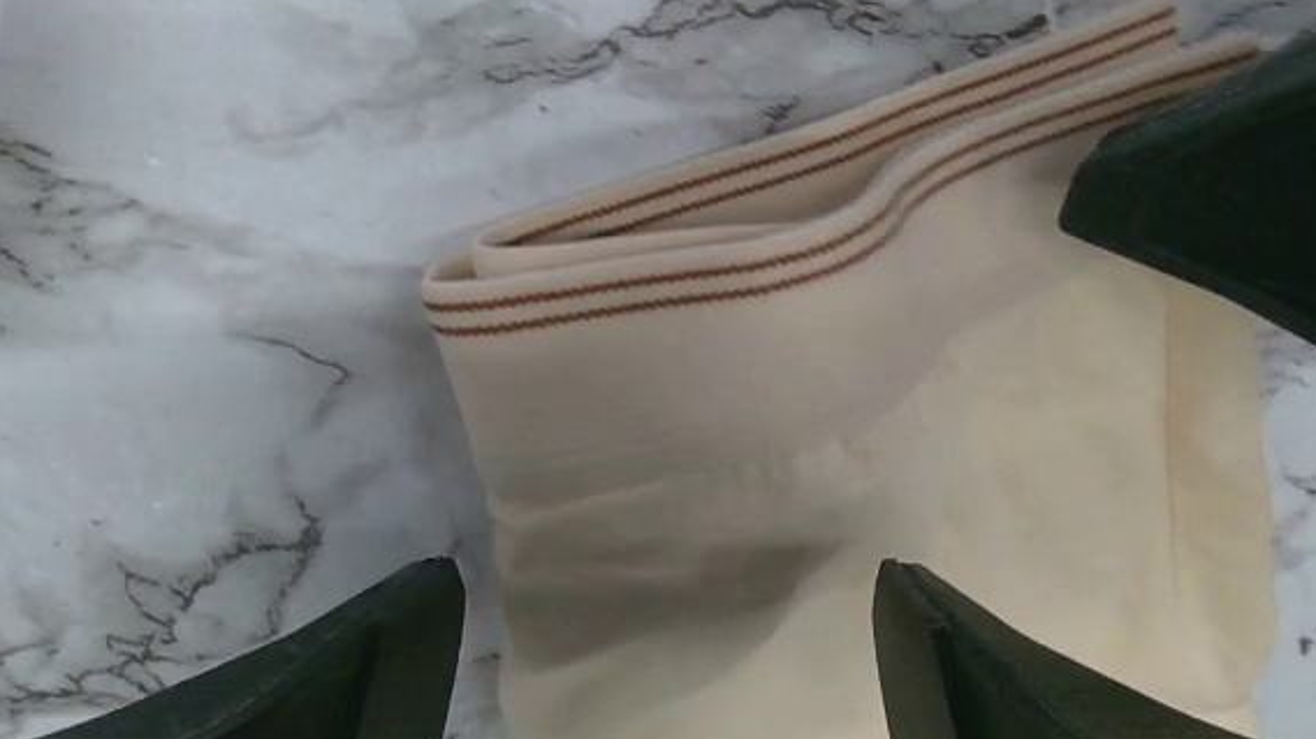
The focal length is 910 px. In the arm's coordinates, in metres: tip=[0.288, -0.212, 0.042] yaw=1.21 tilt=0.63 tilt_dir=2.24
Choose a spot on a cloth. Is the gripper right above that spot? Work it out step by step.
Cloth: pixel (758, 371)
Where the gripper would land: (639, 548)
Offset right in the picture ≈ 0.018 m
Offset up in the picture ≈ 0.034 m
Picture right, in the arm's axes = (cos(yaw), sin(yaw)) = (cos(1.21), sin(1.21)) = (0.353, 0.936)
Picture up, in the arm's axes = (-sin(yaw), cos(yaw)) = (-0.936, 0.353)
Move = offset right × picture right + offset up × picture up = 0.018 × (0.353, 0.936) + 0.034 × (-0.936, 0.353) = (-0.025, 0.029) m
Goal = tip + move = (0.288, -0.212) + (-0.025, 0.029) = (0.263, -0.183) m
Length of the move = √((-0.025)² + 0.029²) = 0.038 m
Lined up (within 0.02 m)? 0.038 ≥ 0.02, so no
